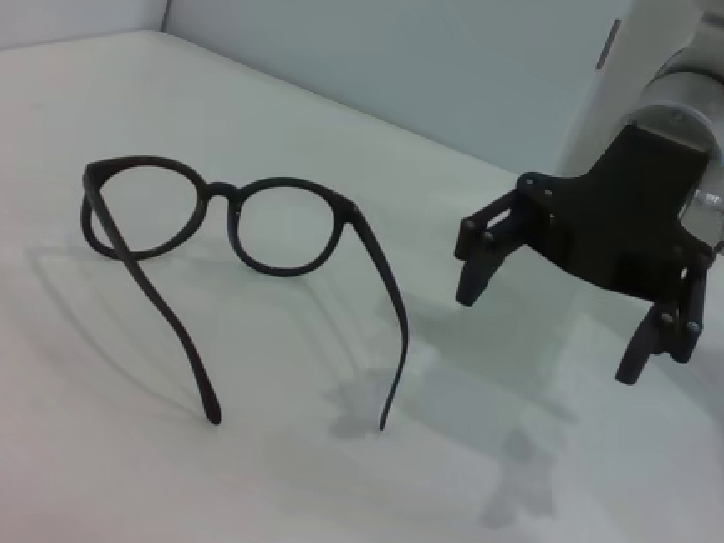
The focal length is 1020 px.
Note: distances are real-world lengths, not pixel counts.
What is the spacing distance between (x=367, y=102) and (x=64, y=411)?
0.576 m

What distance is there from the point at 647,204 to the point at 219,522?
0.211m

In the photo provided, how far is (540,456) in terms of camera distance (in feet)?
1.526

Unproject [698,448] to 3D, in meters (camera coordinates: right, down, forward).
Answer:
(0.171, 0.090, 0.522)

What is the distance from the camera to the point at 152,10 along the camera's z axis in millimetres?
924

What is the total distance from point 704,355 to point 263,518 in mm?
373

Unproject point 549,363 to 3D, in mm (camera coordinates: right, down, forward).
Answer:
(103, 51, 560)

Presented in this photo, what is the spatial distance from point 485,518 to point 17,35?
20.71 inches

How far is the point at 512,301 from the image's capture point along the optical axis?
0.624 meters

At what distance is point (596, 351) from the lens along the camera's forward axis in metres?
0.594

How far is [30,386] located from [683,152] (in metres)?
0.281

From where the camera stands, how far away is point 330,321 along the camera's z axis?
1.710 feet

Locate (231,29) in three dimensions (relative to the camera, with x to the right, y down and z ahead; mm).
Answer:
(-120, -224, 934)

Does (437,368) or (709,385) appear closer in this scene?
(437,368)

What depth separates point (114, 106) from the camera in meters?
0.714

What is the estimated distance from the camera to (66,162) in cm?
59.9

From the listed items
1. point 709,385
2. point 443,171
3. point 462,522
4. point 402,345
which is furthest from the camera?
point 443,171

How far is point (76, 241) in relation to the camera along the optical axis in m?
0.514

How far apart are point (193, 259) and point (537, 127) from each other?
43.4 cm

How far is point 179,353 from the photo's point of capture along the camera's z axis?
17.69 inches

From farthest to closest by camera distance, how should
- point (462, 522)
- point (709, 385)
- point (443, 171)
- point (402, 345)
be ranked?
point (443, 171) > point (709, 385) > point (402, 345) > point (462, 522)

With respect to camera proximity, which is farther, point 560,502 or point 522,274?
point 522,274

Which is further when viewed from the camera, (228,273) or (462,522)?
(228,273)
